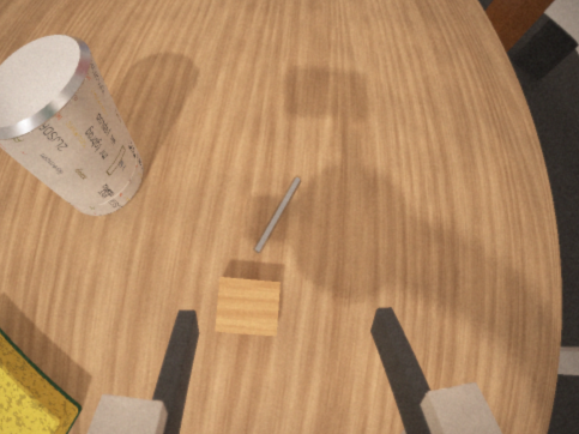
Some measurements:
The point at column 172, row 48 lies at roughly twenty-six centimetres from the camera.
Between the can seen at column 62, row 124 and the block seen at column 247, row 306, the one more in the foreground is the can.
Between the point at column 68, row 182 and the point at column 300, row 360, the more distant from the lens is the point at column 300, row 360.
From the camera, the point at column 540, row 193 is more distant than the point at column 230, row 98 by five centimetres.
